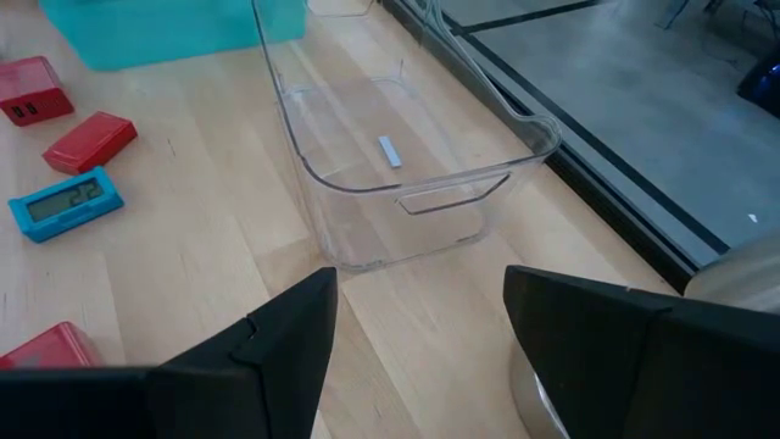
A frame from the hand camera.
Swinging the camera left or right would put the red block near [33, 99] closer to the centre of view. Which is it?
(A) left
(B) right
(A)
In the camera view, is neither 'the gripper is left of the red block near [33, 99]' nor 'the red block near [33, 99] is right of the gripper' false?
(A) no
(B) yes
(A)
